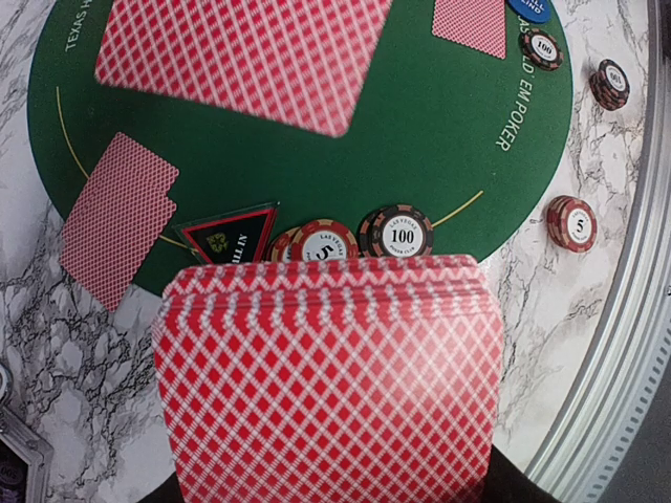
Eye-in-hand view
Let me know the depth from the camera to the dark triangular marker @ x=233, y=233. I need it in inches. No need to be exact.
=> 8
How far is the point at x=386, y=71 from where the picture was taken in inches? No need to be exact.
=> 9
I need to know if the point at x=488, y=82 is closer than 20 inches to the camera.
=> Yes
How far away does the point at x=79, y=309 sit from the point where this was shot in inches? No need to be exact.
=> 8
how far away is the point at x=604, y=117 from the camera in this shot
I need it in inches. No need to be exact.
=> 10
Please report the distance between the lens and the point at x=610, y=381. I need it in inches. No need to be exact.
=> 9
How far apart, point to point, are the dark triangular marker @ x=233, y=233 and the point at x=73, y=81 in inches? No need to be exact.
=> 8
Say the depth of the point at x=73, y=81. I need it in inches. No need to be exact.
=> 8
